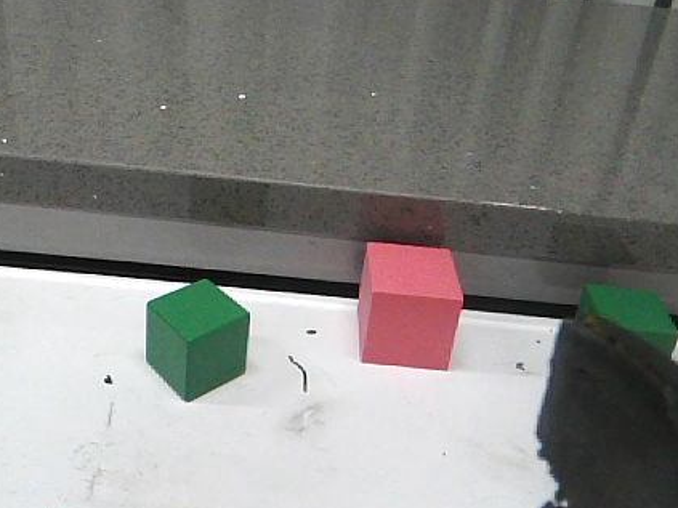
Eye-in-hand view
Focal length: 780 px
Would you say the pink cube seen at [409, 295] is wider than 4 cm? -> Yes.
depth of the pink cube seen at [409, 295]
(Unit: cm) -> The camera is separated from the pink cube seen at [409, 295] by 50.6 cm.
